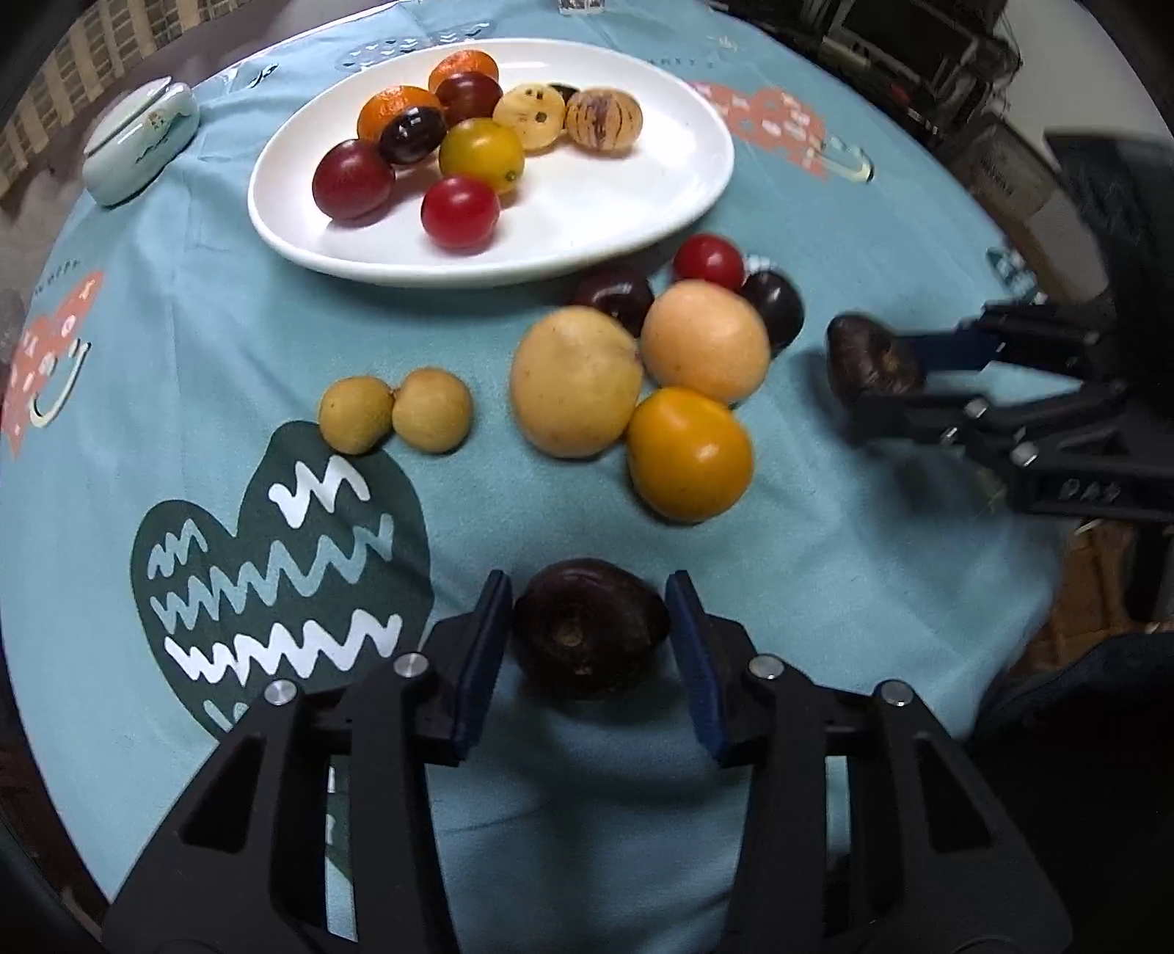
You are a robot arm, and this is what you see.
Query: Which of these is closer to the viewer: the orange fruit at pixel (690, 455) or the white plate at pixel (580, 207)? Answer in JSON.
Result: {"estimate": "orange fruit"}
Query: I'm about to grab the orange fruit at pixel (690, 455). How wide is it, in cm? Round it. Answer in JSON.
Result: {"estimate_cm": 4}
